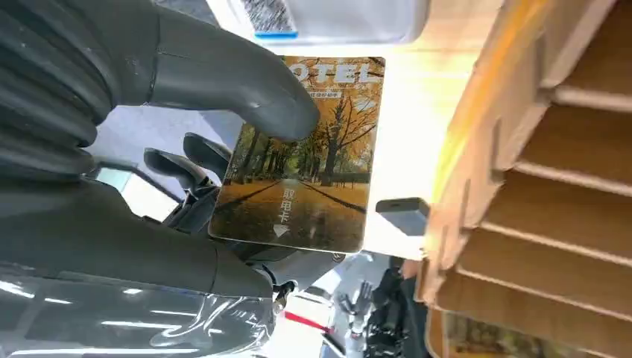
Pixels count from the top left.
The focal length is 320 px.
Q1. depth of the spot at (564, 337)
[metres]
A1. About 0.141m from the camera.

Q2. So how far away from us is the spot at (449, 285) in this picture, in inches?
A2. Around 6.2in.

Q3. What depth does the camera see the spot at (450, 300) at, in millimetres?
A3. It's 154mm away.

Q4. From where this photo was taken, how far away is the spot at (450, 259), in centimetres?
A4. Looks like 13.3cm.

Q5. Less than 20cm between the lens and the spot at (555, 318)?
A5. Yes.

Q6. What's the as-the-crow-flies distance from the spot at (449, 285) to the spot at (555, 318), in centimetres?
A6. roughly 4.7cm

